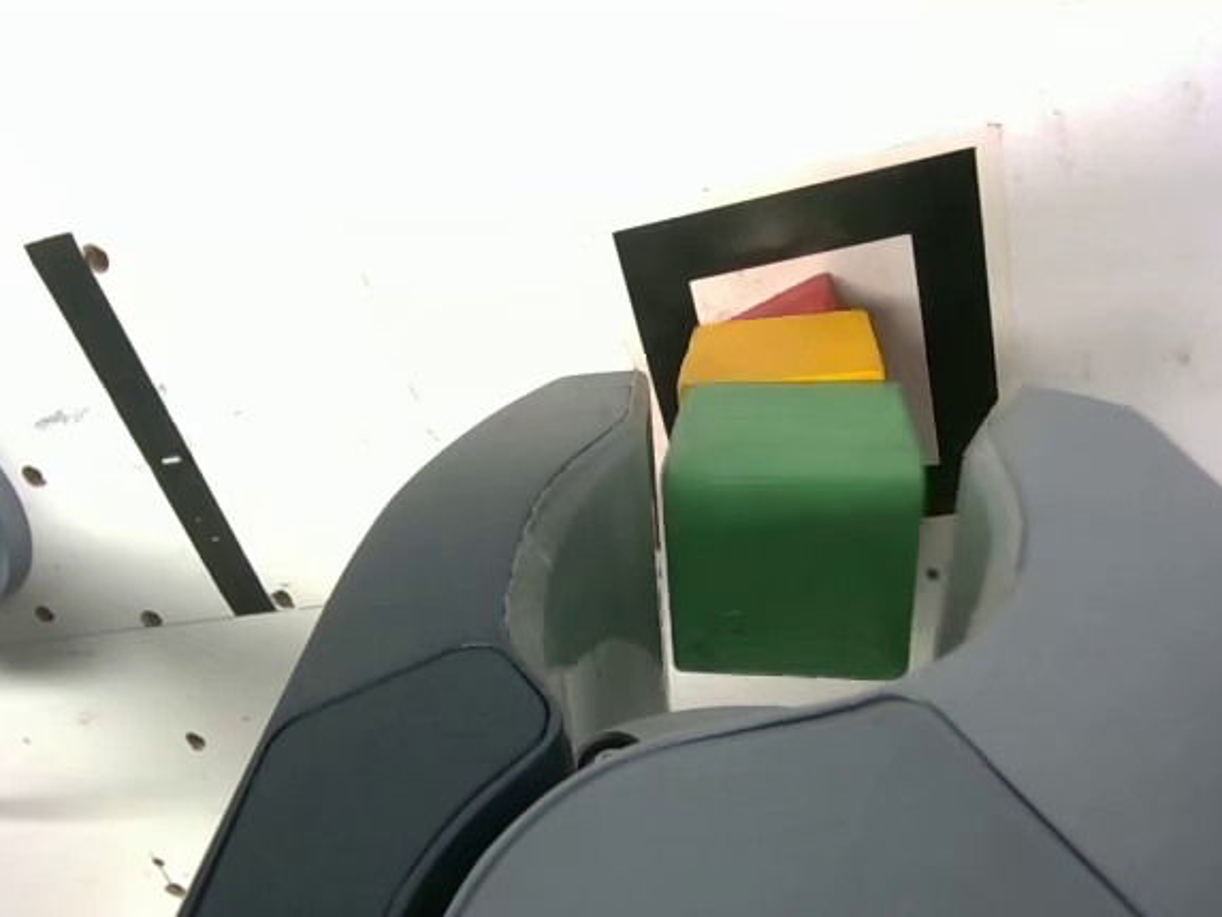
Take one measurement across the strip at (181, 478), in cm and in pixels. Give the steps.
Actual span ≈ 14.9 cm
Edge pixels: (46, 239), (257, 612)
Span in pixels = √((257 − 46)² + (612 − 239)²) = 429 px
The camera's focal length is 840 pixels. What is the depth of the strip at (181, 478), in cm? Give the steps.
Depth = focal length × actual span / span in pixels = 840 × 14.9 / 429 = 29.2 cm
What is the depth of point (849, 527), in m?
0.119
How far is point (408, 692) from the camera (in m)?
0.073
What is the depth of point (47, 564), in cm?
33.2
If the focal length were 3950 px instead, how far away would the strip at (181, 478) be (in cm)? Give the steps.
Depth = focal length × actual span / span in pixels = 3950 × 14.9 / 429 = 137.2 cm
